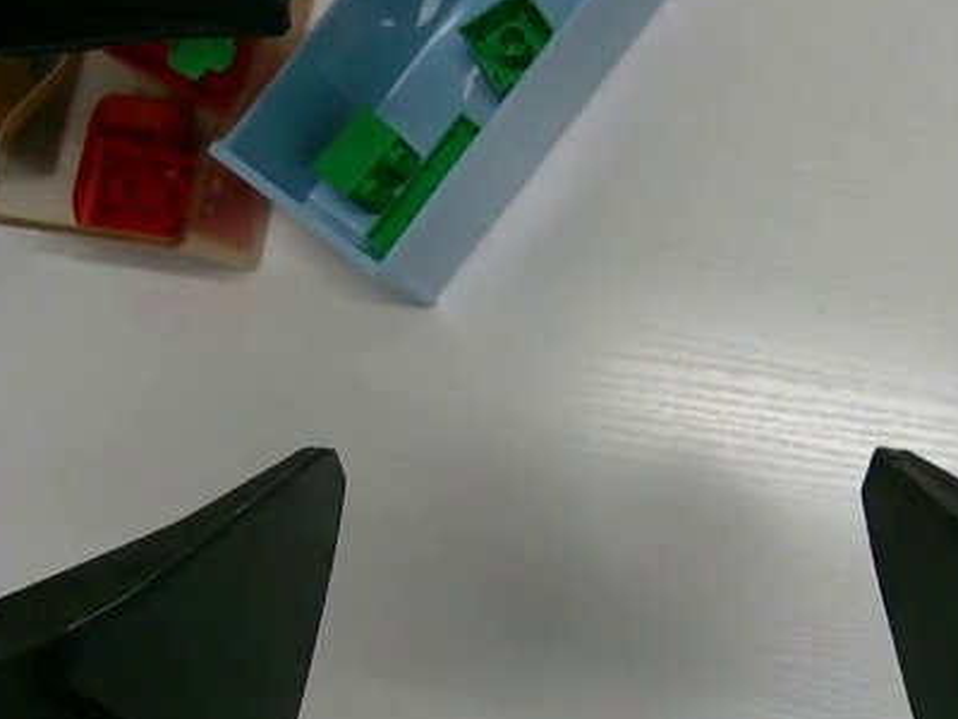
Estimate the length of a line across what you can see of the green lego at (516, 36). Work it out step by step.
True size ≈ 3.2 cm
Edges: (477, 63), (544, 18)
Size in pixels = sqrt((544 - 477)^2 + (63 - 18)^2) = 81 px
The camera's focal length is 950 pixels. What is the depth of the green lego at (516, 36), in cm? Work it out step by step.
Depth = focal length * true size / size in pixels = 950 * 3.2 / 81 = 37.5 cm
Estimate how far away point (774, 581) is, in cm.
35.9
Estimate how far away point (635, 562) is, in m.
0.363
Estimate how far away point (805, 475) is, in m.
0.363
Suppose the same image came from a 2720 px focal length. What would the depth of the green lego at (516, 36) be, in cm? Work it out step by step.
Depth = focal length * true size / size in pixels = 2720 * 3.2 / 81 = 107.5 cm
